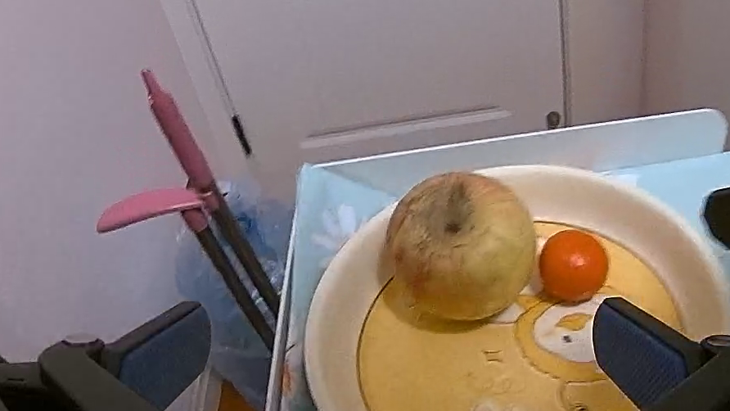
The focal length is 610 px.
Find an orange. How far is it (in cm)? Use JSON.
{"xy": [574, 264], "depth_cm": 28.5}
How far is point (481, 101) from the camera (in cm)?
136.4
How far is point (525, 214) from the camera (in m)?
0.281
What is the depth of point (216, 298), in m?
0.890
